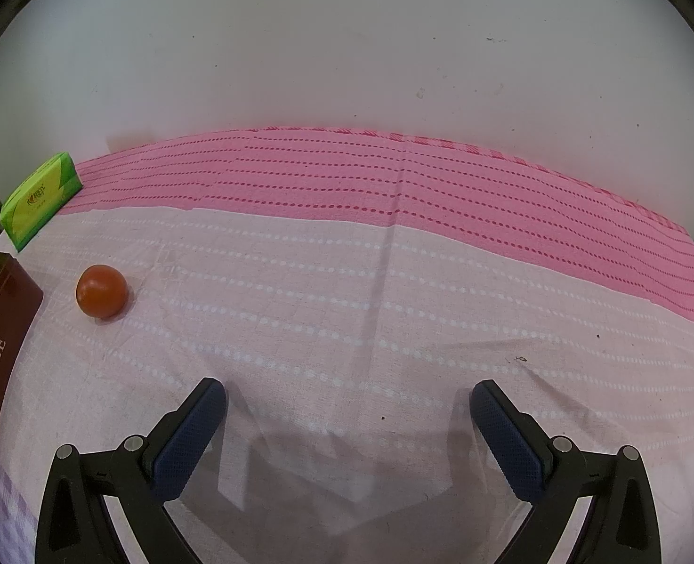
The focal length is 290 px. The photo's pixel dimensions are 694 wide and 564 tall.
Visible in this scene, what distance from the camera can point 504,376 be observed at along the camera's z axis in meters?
0.12

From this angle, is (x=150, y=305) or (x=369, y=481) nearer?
(x=369, y=481)

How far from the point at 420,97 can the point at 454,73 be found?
44 mm

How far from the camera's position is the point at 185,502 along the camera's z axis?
0.254ft

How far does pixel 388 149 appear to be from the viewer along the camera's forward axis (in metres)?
0.24

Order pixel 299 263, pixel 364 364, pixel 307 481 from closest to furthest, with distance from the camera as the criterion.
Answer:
pixel 307 481
pixel 364 364
pixel 299 263

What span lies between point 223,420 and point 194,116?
347 mm

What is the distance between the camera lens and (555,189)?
0.722ft

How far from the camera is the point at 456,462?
9.2 cm

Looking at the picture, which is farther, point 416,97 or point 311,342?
point 416,97

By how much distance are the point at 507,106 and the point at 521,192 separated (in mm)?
99

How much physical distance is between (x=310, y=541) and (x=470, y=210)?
213 mm

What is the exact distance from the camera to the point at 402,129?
26.7cm

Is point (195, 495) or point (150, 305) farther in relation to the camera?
point (150, 305)

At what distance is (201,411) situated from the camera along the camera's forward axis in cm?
8.2

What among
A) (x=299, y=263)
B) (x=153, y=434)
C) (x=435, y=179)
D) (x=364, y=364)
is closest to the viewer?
(x=153, y=434)

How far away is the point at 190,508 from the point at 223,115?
1.185ft

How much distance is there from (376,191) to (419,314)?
0.340ft

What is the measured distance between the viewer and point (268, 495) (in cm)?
8.4

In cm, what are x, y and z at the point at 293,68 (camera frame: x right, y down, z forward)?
(-5.4, -21.8, 23.1)

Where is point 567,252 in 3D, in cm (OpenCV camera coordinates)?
(16.4, -2.4, 17.0)

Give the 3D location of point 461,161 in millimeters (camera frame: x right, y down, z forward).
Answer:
(104, -111, 235)

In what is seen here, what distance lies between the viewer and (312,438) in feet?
0.33
